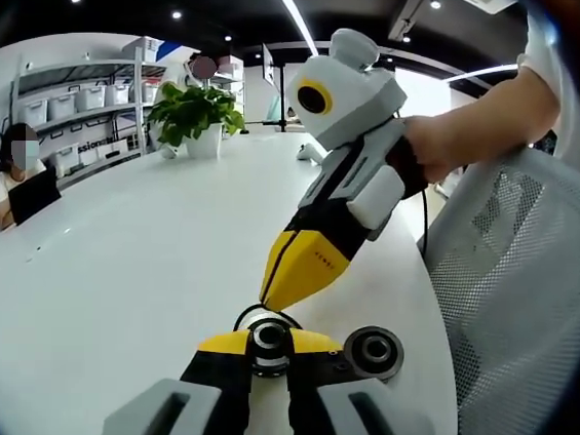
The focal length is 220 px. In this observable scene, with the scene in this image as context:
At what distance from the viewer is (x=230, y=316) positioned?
0.150 meters

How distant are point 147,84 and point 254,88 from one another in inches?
146.47

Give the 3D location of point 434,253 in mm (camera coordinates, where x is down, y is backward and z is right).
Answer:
(42, -226, 183)

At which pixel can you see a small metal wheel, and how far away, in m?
(269, 344), 0.112 m

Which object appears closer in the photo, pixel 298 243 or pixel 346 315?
pixel 298 243

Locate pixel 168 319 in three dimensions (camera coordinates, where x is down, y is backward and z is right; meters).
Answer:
(0.080, -0.138, -0.096)

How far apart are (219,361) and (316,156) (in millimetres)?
641

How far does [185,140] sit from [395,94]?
0.778 m

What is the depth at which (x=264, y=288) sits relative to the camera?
0.391ft

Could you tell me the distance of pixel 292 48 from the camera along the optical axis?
14.610ft

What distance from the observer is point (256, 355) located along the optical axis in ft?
0.346

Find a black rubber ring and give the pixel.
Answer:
(253, 313)

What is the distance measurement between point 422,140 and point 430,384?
0.175 meters

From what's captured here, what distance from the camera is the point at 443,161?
141 mm

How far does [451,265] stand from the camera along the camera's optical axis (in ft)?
0.633

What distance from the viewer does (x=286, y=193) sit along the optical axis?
1.296 feet

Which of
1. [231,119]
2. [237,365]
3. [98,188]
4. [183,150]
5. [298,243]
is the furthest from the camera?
[183,150]

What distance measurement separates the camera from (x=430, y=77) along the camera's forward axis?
4024mm

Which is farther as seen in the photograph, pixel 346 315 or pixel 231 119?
pixel 231 119
